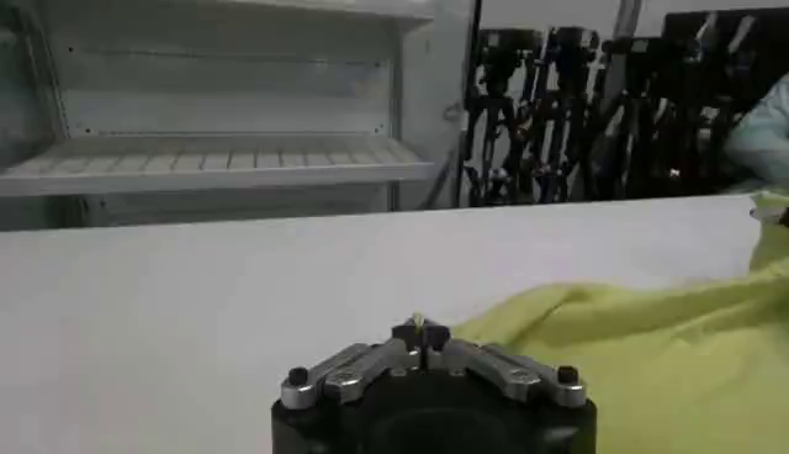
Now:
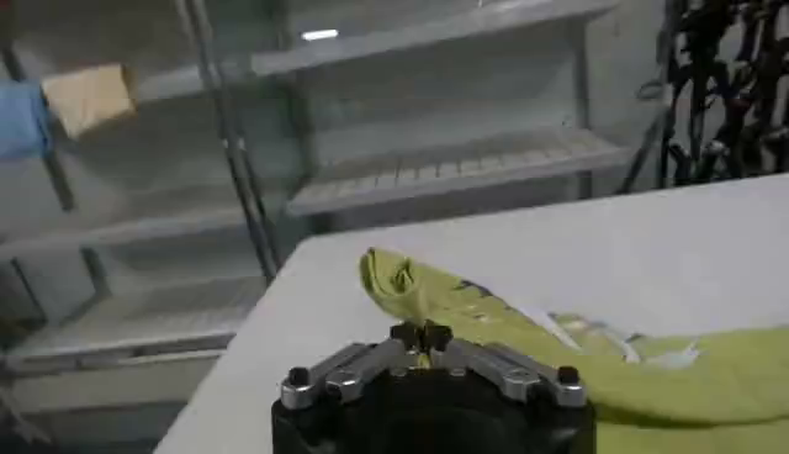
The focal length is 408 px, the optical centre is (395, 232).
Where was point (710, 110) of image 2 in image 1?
[498, 140]
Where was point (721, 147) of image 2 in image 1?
[505, 174]
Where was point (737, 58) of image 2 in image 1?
[520, 98]
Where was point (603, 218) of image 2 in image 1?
[386, 237]
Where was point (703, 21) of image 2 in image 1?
[498, 57]
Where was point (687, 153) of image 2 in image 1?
[479, 176]
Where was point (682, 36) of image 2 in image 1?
[481, 67]
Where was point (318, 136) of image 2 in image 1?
[66, 93]
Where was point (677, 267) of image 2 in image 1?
[451, 304]
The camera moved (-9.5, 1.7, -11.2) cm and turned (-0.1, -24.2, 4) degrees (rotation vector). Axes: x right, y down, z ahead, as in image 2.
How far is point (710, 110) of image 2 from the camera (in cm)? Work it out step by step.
Same point in image 1: (498, 140)
Lens distortion: small
Without the rotation = (498, 140) rotated by (0.1, 24.2, -4) degrees = (709, 102)
Parallax in y = 102 - 110 = -8 px, too small to triangulate
Estimated depth: about 104.4 cm
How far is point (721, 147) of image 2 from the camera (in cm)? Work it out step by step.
Same point in image 1: (505, 174)
Lens distortion: small
Without the rotation = (505, 174) rotated by (0.1, 24.2, -4) degrees = (723, 143)
Parallax in y = 143 - 147 = -4 px, too small to triangulate
Estimated depth: about 102.7 cm
